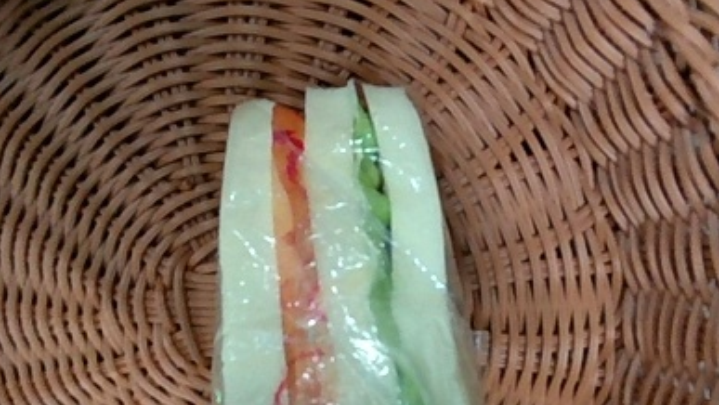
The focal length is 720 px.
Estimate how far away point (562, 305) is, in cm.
21.3
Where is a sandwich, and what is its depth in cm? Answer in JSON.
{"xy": [342, 385], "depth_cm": 15.0}
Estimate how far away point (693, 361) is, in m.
0.189
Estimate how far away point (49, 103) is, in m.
0.214
